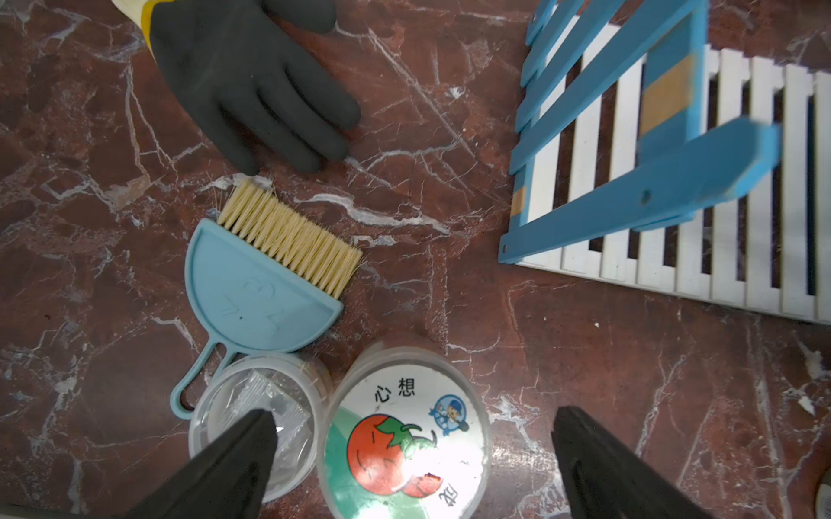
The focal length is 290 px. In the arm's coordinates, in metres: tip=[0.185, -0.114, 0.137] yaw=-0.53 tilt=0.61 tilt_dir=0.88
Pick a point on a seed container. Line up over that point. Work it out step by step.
Seed container: at (405, 431)
Where the gripper would land: (404, 384)
Error right in the image: about 0.000 m
Error up in the image: about -0.020 m
Image right, in the arm's axes = (cos(yaw), sin(yaw)) = (cos(-0.53), sin(-0.53)) = (0.863, -0.506)
Image up, in the arm's axes = (-sin(yaw), cos(yaw)) = (0.506, 0.863)
Move = error right * image right + error up * image up = 0.000 * (0.863, -0.506) + (-0.020) * (0.506, 0.863) = (-0.010, -0.017) m
Target = tip + move = (0.185, -0.114) + (-0.010, -0.017) = (0.175, -0.131) m
Length of the move = sqrt((-0.010)^2 + (-0.017)^2) = 0.01972 m
Lined up to begin with (within 0.02 m)? 0.01972 < 0.02, so yes
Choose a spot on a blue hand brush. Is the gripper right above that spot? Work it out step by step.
Blue hand brush: at (269, 269)
Where the gripper would land: (404, 384)
Error right in the image: about -0.095 m
Error up in the image: about 0.059 m
Image right, in the arm's axes = (cos(yaw), sin(yaw)) = (cos(-0.53), sin(-0.53)) = (0.863, -0.506)
Image up, in the arm's axes = (-sin(yaw), cos(yaw)) = (0.506, 0.863)
Move = error right * image right + error up * image up = -0.095 * (0.863, -0.506) + 0.059 * (0.506, 0.863) = (-0.052, 0.099) m
Target = tip + move = (0.185, -0.114) + (-0.052, 0.099) = (0.133, -0.015) m
Length of the move = sqrt((-0.052)^2 + 0.099^2) = 0.112 m
Lined up (within 0.02 m)? 0.112 >= 0.02, so no
